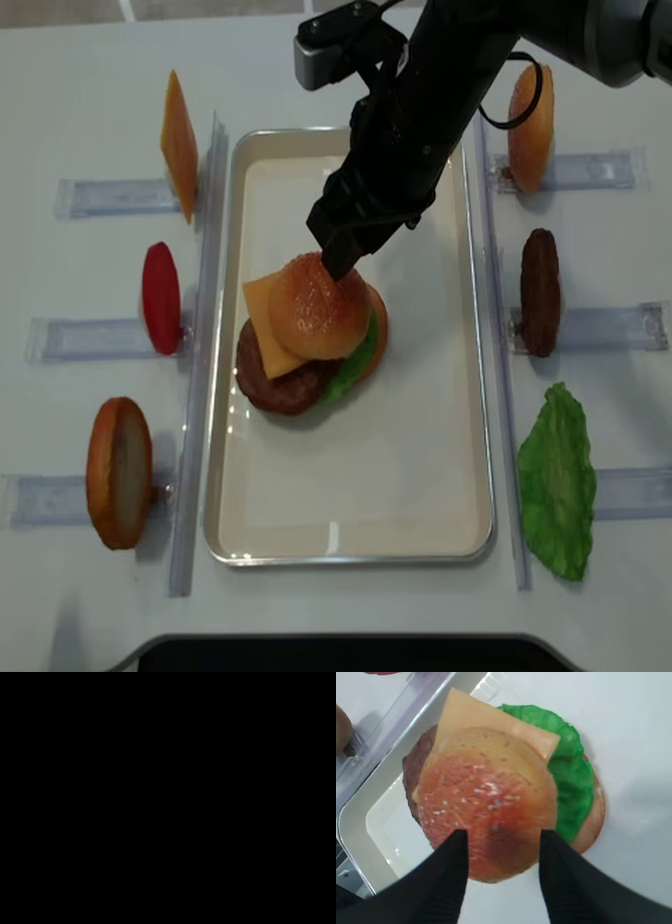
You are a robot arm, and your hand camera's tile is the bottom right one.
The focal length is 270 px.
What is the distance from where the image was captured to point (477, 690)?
0.748 ft

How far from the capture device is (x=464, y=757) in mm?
131

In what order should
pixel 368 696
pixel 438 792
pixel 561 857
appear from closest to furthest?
pixel 561 857 < pixel 438 792 < pixel 368 696

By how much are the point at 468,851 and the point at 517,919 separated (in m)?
0.127

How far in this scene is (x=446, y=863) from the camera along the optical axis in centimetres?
8.8

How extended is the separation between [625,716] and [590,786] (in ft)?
0.184

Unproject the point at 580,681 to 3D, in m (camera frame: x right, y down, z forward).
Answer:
(0.055, -0.084, 0.194)

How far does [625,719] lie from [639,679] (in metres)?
0.027

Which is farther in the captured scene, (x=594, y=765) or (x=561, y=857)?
(x=594, y=765)

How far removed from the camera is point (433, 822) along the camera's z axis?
14.1cm

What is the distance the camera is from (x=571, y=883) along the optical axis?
0.253 ft

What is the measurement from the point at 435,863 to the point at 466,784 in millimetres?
49

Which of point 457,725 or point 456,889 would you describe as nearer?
point 456,889

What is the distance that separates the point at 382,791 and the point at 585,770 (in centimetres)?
19.8

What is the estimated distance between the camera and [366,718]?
10.99 inches

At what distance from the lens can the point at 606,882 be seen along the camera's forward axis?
3.03 inches

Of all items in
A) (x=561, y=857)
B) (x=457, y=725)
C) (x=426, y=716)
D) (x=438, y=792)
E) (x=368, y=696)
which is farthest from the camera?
(x=368, y=696)

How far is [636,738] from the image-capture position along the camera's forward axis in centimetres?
18.4

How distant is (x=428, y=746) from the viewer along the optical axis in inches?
7.80

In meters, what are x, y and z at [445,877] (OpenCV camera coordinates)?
(-0.018, 0.024, 0.084)

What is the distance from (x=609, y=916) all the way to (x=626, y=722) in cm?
16.1

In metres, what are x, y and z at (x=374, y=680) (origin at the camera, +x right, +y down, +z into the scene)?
(-0.130, -0.118, 0.271)

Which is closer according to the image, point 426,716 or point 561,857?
point 561,857
